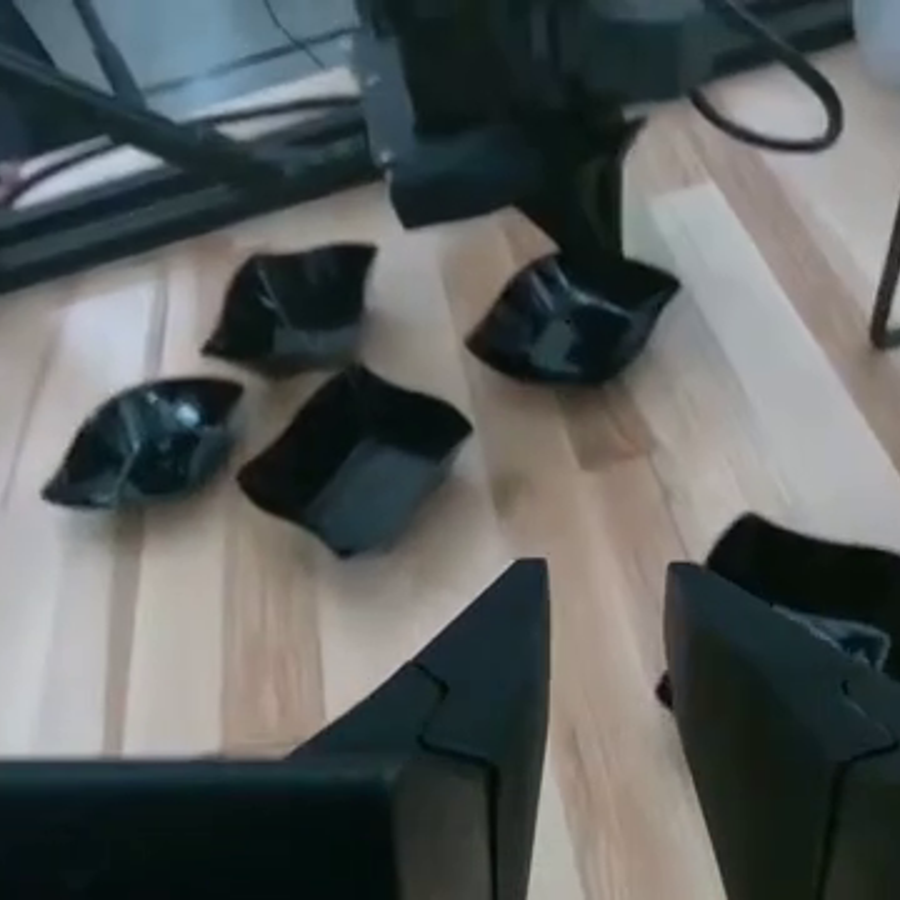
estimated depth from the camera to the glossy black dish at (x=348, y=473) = 397mm
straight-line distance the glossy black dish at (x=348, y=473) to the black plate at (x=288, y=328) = 105mm
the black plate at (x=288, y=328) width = 78mm
